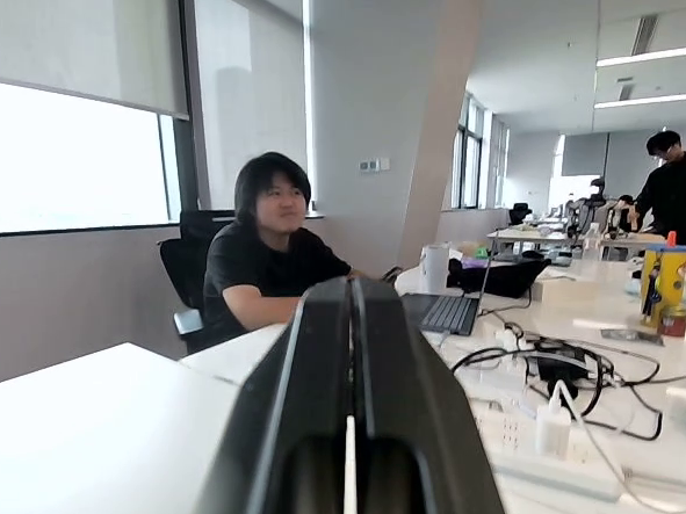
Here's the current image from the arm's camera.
> Is the separation between the spot at pixel (224, 379) and the camera under 90 cm? (Y/N)
Y
> depth of the spot at pixel (529, 465)
It's about 37.8 cm away.
> Checking: how far is the spot at pixel (170, 55) from my camera right now?
About 191.2 cm.
> Say how far the spot at pixel (507, 480) is from the spot at pixel (122, 476).
Roughly 43.4 cm.
